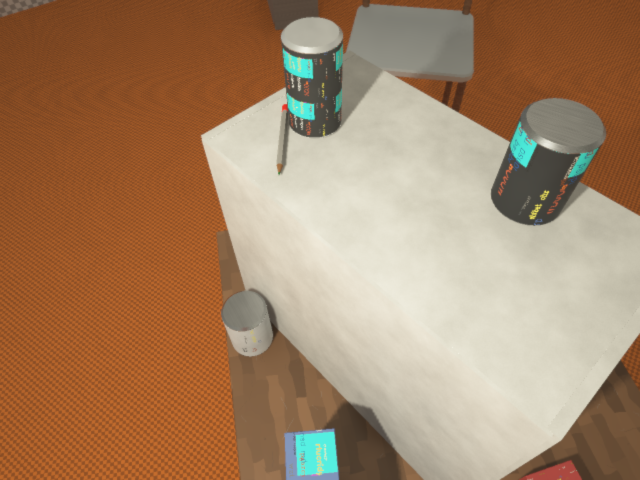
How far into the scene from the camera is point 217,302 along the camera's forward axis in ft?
5.275

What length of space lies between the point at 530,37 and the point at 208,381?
92.22 inches

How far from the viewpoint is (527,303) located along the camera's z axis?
443 mm

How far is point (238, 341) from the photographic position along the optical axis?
78.7 centimetres

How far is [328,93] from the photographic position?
20.87 inches

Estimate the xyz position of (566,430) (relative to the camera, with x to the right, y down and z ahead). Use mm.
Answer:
(195, 151, 376)

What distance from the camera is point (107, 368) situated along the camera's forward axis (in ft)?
4.850

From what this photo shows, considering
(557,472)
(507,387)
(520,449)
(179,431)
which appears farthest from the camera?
(179,431)

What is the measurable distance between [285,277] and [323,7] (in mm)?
2500

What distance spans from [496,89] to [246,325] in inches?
77.69

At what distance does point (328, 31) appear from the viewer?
1.644 ft

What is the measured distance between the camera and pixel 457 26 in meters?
1.745

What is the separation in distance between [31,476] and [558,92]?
251.5 centimetres

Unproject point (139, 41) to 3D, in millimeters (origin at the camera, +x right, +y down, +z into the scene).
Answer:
(-974, -1071, 2561)

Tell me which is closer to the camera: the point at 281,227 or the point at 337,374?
the point at 281,227

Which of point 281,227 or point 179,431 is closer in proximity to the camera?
point 281,227

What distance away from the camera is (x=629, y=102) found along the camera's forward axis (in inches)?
85.79
